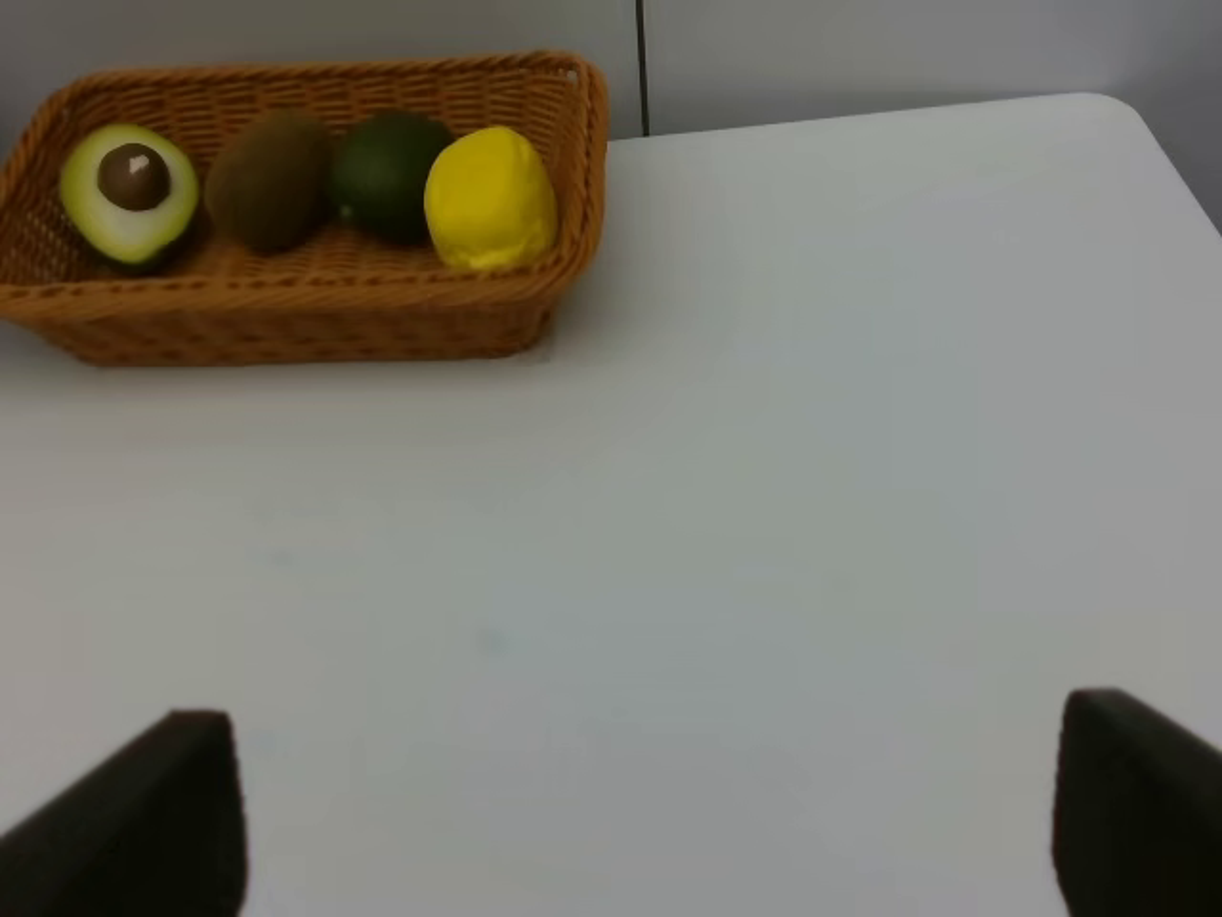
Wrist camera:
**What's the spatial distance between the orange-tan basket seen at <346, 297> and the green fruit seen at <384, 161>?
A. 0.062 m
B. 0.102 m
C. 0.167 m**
B. 0.102 m

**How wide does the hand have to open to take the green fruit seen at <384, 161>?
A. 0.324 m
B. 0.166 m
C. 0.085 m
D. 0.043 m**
D. 0.043 m

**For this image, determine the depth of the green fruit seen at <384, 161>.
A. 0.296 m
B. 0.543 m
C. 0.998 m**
B. 0.543 m

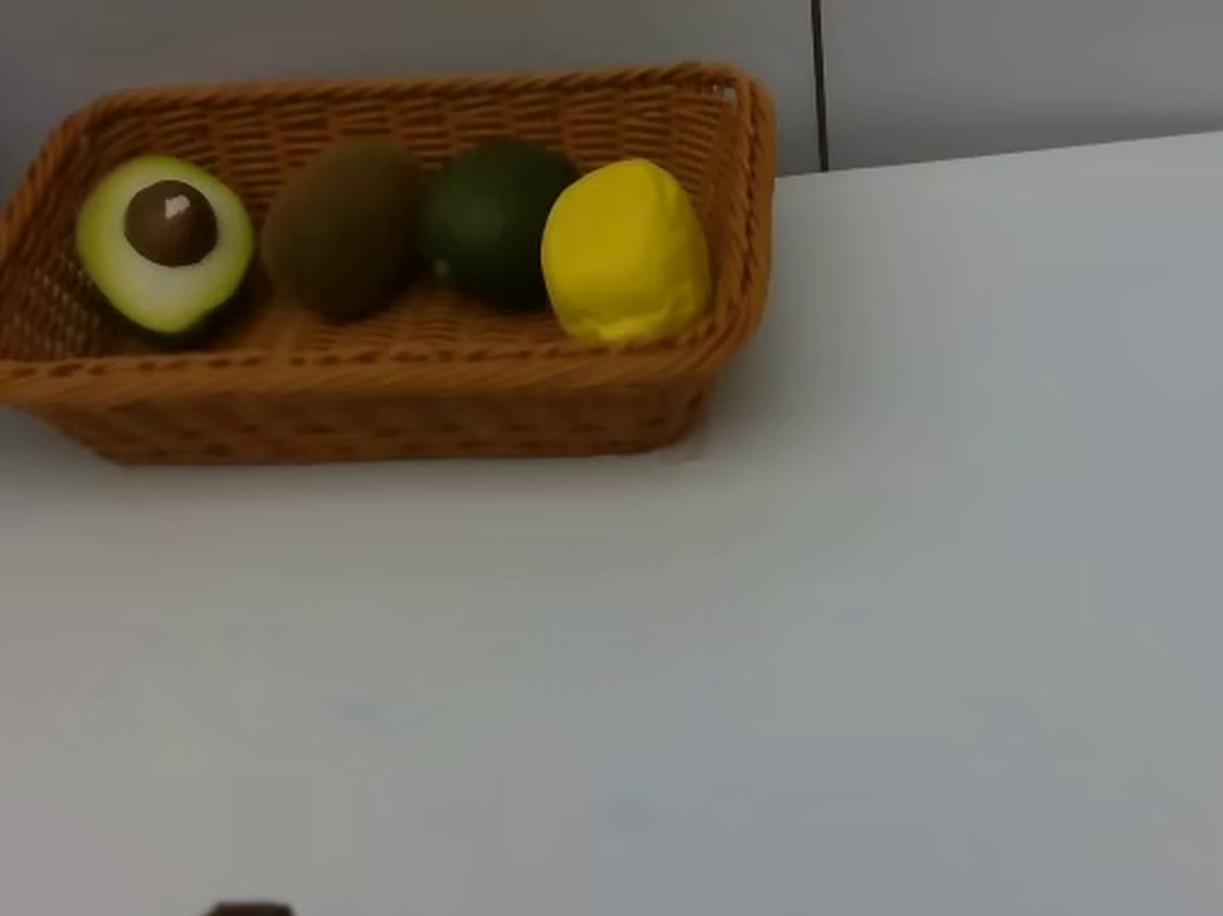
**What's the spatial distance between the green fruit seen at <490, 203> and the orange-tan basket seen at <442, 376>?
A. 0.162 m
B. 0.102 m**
B. 0.102 m

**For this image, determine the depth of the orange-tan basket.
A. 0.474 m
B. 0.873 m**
A. 0.474 m

